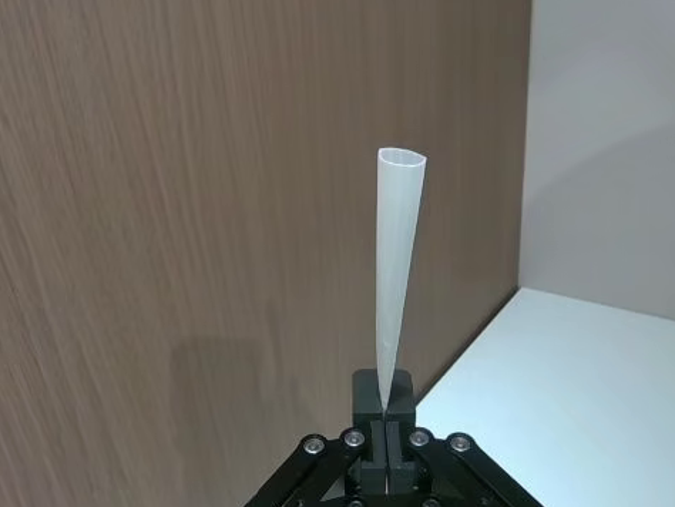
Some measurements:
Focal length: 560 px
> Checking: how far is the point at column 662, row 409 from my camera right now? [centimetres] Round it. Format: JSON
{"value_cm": 52}
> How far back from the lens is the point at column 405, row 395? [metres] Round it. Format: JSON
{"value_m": 0.16}
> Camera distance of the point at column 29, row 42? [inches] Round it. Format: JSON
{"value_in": 8}
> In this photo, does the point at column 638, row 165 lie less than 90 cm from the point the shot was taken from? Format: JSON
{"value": true}
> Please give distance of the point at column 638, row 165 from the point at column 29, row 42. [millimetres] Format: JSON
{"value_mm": 592}
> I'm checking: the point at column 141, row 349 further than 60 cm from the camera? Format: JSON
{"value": false}
